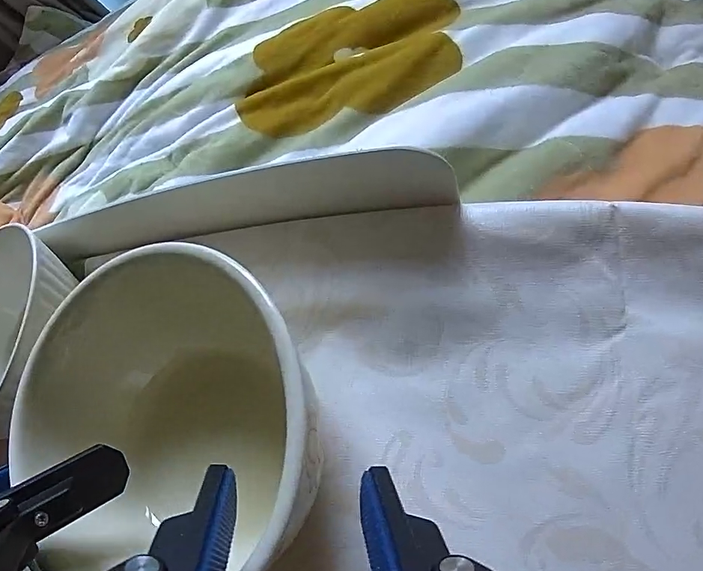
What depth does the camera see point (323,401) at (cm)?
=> 15.8
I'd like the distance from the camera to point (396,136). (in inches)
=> 16.6
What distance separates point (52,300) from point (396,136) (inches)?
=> 13.3
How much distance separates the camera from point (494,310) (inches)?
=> 6.0
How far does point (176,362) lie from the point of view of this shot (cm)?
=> 16.3
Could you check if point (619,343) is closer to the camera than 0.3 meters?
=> yes
